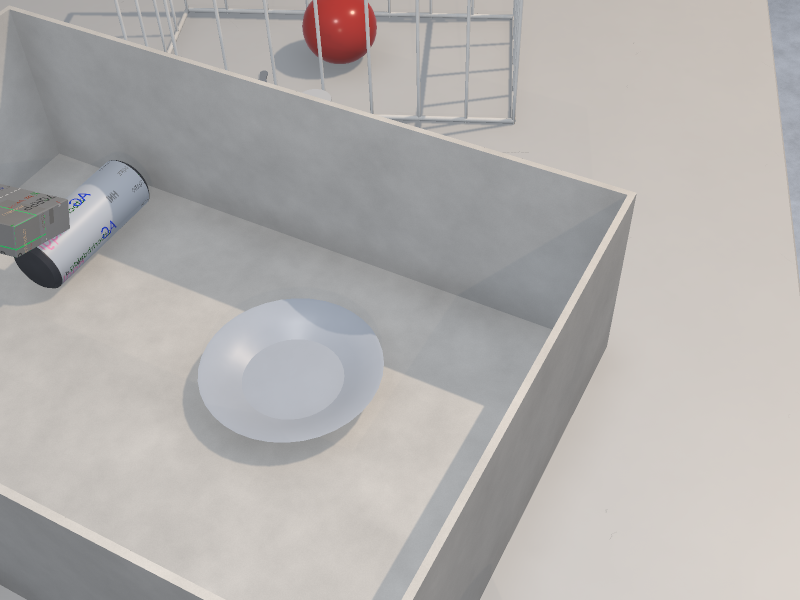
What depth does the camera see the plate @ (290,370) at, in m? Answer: approximately 0.820 meters
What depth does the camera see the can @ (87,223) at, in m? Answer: approximately 0.892 meters
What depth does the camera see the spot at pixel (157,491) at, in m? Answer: approximately 0.748 meters
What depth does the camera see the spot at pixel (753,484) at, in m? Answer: approximately 0.743 meters
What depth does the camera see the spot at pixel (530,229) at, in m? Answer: approximately 0.782 meters
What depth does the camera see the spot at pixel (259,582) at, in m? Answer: approximately 0.695 meters
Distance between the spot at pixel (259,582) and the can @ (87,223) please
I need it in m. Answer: approximately 0.378 meters
